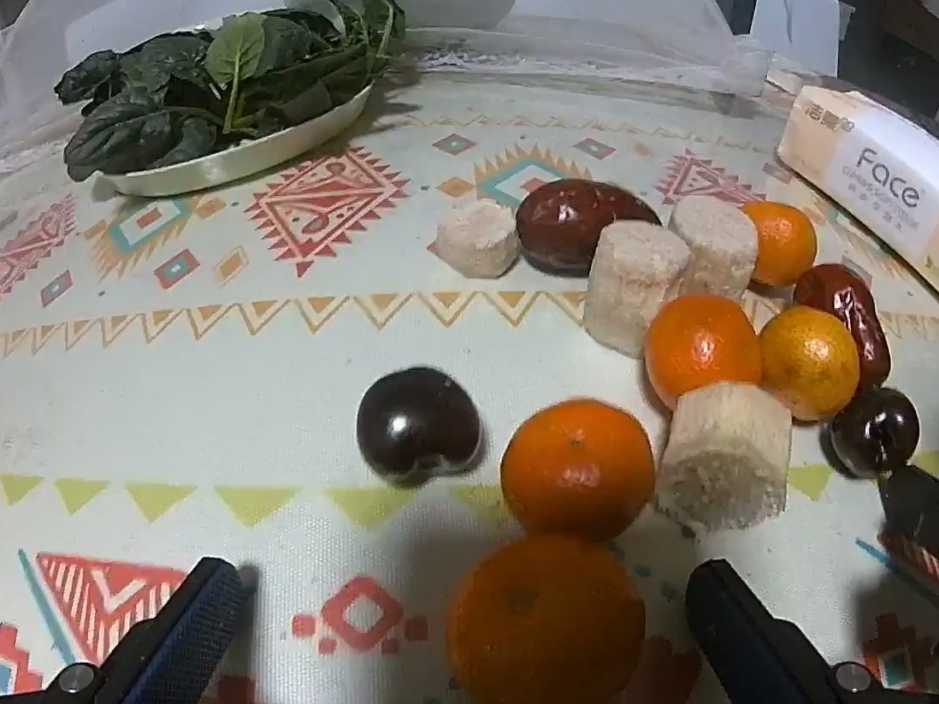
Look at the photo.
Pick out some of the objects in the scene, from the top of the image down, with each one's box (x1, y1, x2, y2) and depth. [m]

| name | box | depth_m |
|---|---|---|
| white plate | [102, 85, 372, 198] | 0.207 |
| dried red date | [517, 179, 660, 275] | 0.158 |
| beige sugarcane piece | [435, 198, 519, 278] | 0.163 |
| beige sugarcane piece | [668, 199, 758, 299] | 0.143 |
| beige sugarcane piece | [583, 221, 691, 357] | 0.133 |
| dried red date | [794, 263, 891, 388] | 0.138 |
| dark red cherry | [357, 367, 482, 484] | 0.113 |
| beige sugarcane piece | [656, 382, 792, 529] | 0.100 |

